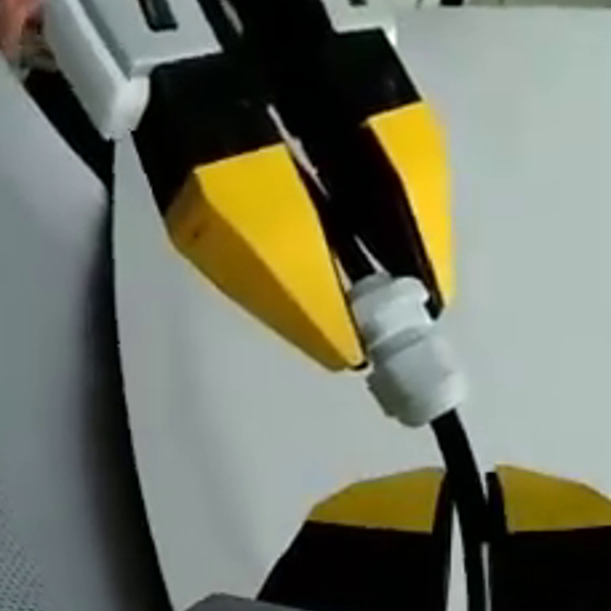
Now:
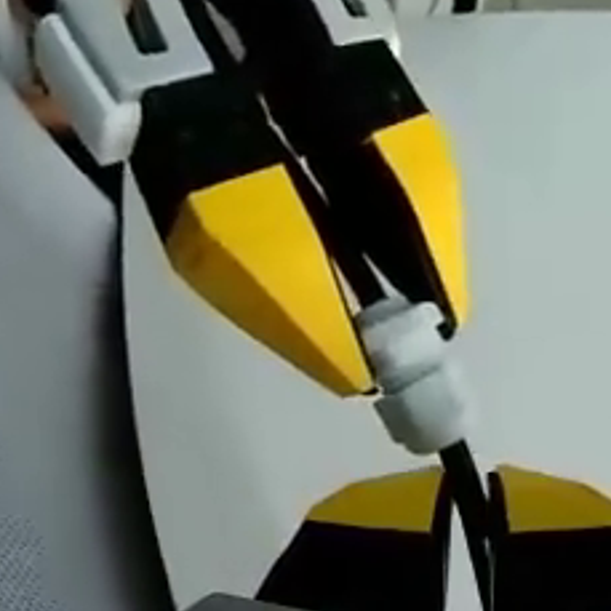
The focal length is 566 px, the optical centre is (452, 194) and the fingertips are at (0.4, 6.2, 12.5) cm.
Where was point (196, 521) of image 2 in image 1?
[187, 517]
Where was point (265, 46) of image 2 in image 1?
[268, 29]
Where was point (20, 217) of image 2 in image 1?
[12, 193]
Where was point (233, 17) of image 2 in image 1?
out of view
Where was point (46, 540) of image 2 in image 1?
[40, 530]
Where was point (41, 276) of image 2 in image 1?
[32, 254]
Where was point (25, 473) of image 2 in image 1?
[18, 460]
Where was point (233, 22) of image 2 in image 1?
[238, 4]
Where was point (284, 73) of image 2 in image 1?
[286, 56]
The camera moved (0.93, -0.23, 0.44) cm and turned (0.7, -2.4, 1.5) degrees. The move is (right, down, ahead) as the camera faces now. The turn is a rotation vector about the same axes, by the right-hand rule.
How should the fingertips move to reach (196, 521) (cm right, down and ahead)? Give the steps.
Same point in image 1: (187, 517)
Lens distortion: too large to triangulate
Depth ~ 20.7 cm
Right of the camera ~ -11.7 cm
Down from the camera ~ 14.9 cm
Offset = (right, down, depth) - fingertips = (-11.7, 14.9, 20.7) - (0.4, 6.2, 12.5) = (-12.1, 8.7, 8.2) cm
Is that point where the fingertips would close? no
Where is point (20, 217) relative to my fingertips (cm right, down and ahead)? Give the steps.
Same point in image 1: (12, 193)
Lens distortion: noticeable, but triangulation still works here
Without the rotation = (12, 193) rotated by (-0.7, 2.4, -1.5) degrees = (49, 211)
Disparity in x = 49 - 20 = 29 px
Pixels from centre = 49 - 452 = -403 px
Depth = (focal length * move right - pixels from centre * move ahead) / disparity = (566 * 0.93 - (-403) * 0.44) / 29 = (526.38 - (-177.32)) / 29 = 703.7 / 29 = 24.3 cm
Right of the camera ~ -23.7 cm
Down from the camera ~ 1.2 cm
Offset = (right, down, depth) - fingertips = (-23.7, 1.2, 24.3) - (0.4, 6.2, 12.5) = (-24.1, -5.0, 11.8) cm
Is that point where the fingertips would close? no
